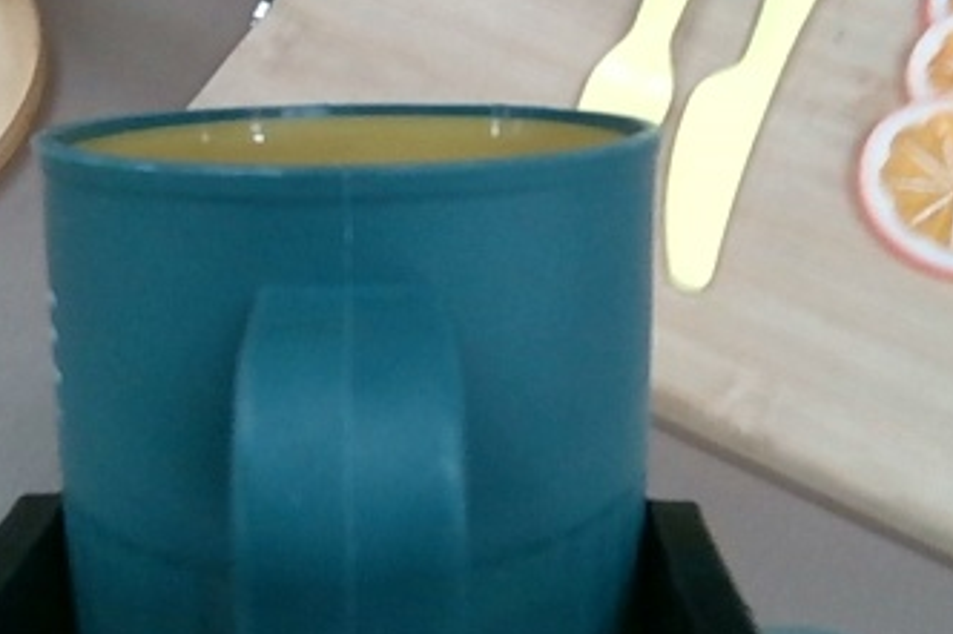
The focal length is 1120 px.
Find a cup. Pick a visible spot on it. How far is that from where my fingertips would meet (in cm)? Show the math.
Where the fingertips would meet: pixel (358, 579), depth: about 16.4 cm
Cup: pixel (348, 377), depth: about 9.7 cm
Forward = object depth - fingertip depth = 9.7 - 16.4 = -6.7 cm
Right of the fingertips: about 0.3 cm
Down from the fingertips: about -4.3 cm
Straight-line distance = sqrt(forward^2 + right^2 + down^2) = sqrt((-6.7)^2 + 0.3^2 + (-4.3)^2) = 8.0 cm
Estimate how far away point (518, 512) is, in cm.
11.3
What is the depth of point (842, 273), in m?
0.311
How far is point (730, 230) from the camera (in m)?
0.319
